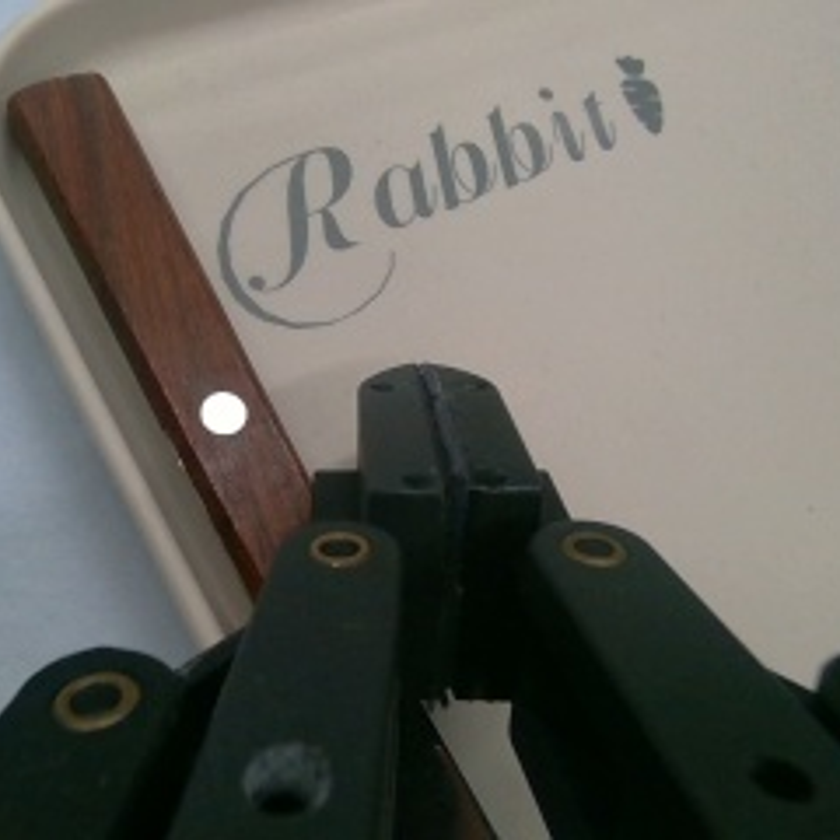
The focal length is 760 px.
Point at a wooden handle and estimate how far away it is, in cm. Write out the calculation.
Pixel: (145, 278)
Edge pixels: (122, 349), (216, 302)
Size in the image = √((216 − 122)² + (349 − 302)²) = 105 px
Physical size ≈ 1.5 cm
Depth = focal length × physical size ÷ size in the image = 760 × 1.5 ÷ 105 = 10.9 cm
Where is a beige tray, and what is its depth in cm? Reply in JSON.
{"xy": [824, 351], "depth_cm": 13.8}
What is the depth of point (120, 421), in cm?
10.9
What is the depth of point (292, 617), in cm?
6.3
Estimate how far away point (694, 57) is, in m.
0.161
